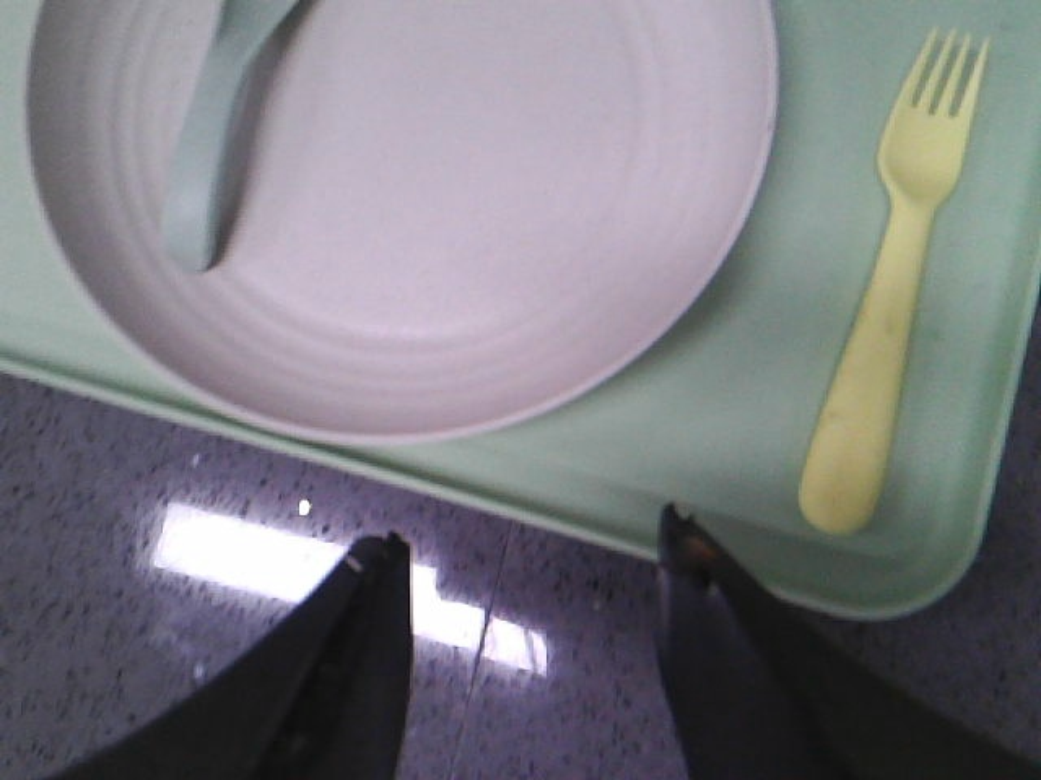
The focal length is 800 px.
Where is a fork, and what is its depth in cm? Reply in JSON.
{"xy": [927, 129], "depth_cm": 25.4}
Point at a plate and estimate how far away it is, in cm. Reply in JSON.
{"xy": [496, 190], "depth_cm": 26.4}
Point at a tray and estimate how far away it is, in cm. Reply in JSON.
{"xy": [703, 426], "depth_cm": 25.0}
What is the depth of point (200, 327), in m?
0.256
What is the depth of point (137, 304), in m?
0.247
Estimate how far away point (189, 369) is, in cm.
23.7
